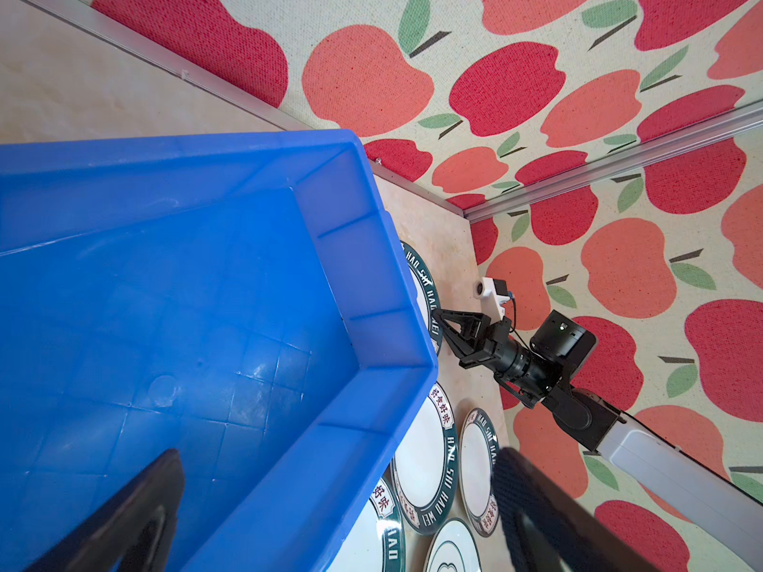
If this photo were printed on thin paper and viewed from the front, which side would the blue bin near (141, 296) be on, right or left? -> left
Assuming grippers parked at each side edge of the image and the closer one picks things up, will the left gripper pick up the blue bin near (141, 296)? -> yes
